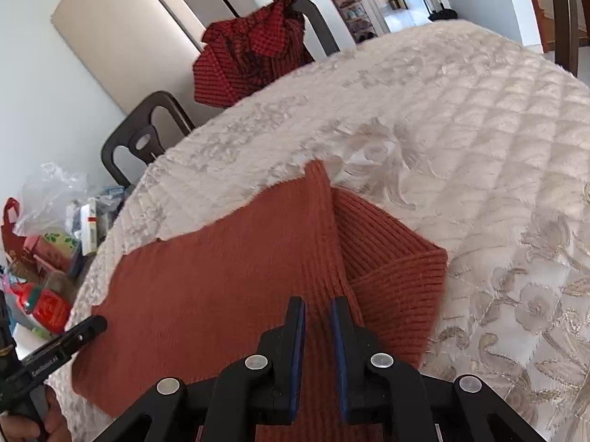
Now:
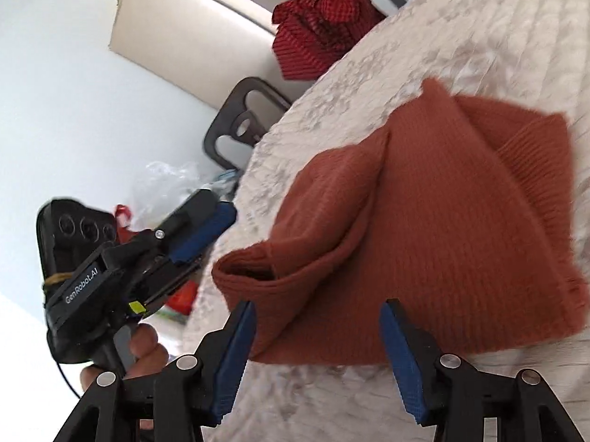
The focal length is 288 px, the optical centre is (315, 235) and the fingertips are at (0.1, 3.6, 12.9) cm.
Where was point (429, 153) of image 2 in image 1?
[285, 260]
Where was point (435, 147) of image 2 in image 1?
[294, 254]
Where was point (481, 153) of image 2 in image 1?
[336, 281]
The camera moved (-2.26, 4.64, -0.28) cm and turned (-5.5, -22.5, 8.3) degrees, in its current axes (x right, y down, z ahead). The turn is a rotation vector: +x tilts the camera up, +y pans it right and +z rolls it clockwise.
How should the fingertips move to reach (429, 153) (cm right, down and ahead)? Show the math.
Same point in image 1: (285, 260)
Lens distortion: too large to triangulate
Depth: about 15.8 cm
Right of the camera: about 6.9 cm
Down from the camera: about -4.9 cm
Offset = (right, down, depth) - fingertips = (6.9, -4.9, 15.8) - (0.1, 3.6, 12.9) = (6.8, -8.5, 2.9) cm
If I closed now, would that point be between the fingertips? no
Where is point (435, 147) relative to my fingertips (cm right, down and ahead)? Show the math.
Same point in image 1: (294, 254)
Lens distortion: too large to triangulate
Depth: about 15.5 cm
Right of the camera: about 7.2 cm
Down from the camera: about -5.2 cm
Offset = (right, down, depth) - fingertips = (7.2, -5.2, 15.5) - (0.1, 3.6, 12.9) = (7.1, -8.8, 2.6) cm
If I closed now, would that point be between the fingertips? no
